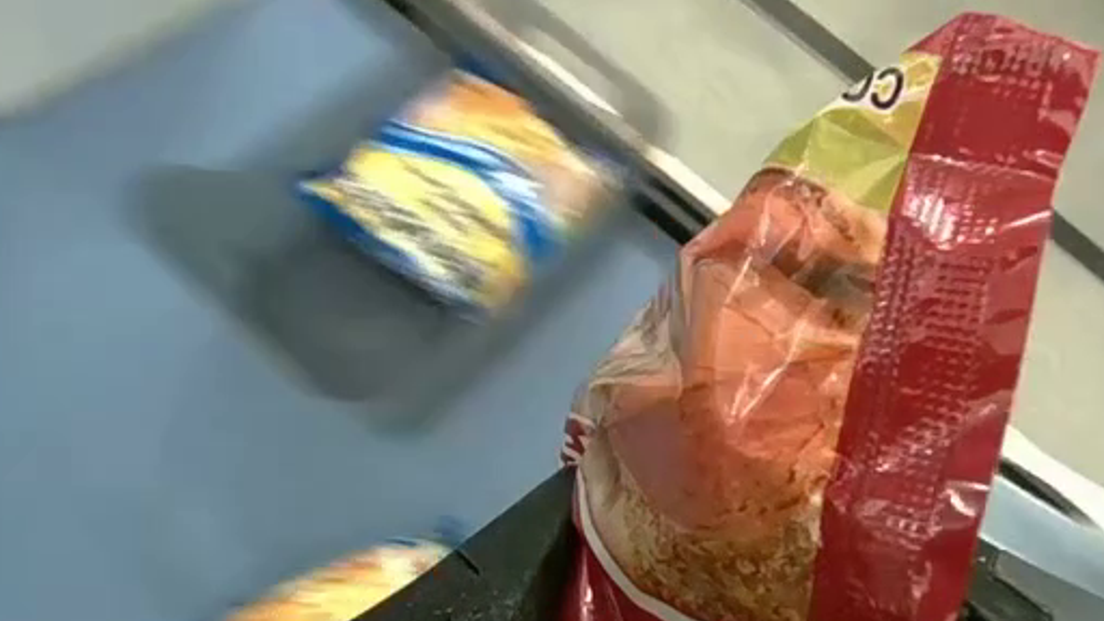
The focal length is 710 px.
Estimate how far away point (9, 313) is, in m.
0.325
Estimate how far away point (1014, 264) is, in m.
0.063
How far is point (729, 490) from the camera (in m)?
0.068
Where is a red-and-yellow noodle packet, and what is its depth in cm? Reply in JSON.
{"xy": [794, 404], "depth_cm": 6.8}
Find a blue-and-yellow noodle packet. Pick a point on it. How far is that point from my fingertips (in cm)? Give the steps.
Where the fingertips would meet: at (721, 506), depth ~ 10.9 cm
Blue-and-yellow noodle packet: at (464, 192), depth ~ 33.5 cm
Forward = object depth - fingertip depth = 33.5 - 10.9 = 22.6 cm
Right of the fingertips ~ -10.0 cm
Down from the fingertips ~ -11.0 cm
Straight-line distance = sqrt(forward**2 + right**2 + down**2) = sqrt(22.6**2 + (-10.0)**2 + (-11.0)**2) = 27.1 cm
